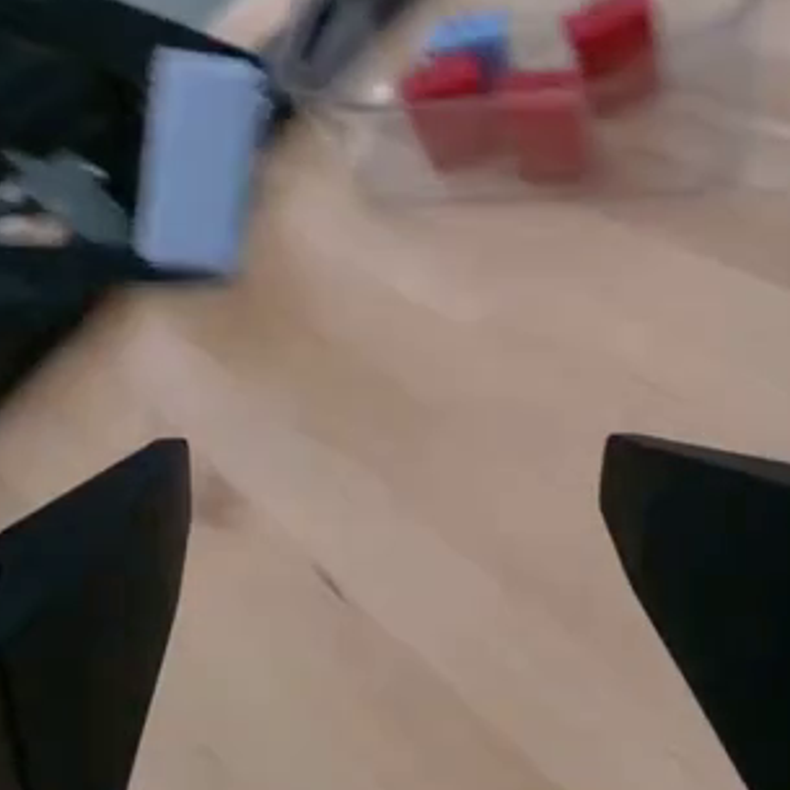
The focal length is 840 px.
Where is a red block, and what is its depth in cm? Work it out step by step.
Pixel: (454, 120)
Endpoints: (434, 61), (472, 163)
Size in the image = sqrt((472 - 434)^2 + (163 - 61)^2) = 109 px
True size: about 6.3 cm
Depth = focal length * true size / size in the image = 840 * 6.3 / 109 = 48.6 cm
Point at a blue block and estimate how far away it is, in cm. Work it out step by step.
Pixel: (472, 34)
Endpoints: (428, 42), (508, 42)
Size in the image = 508 - 428 = 80 px
True size: about 4.8 cm
Depth = focal length * true size / size in the image = 840 * 4.8 / 80 = 50.4 cm
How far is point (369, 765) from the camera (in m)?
0.340
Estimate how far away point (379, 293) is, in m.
0.489
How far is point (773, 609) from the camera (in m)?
0.073
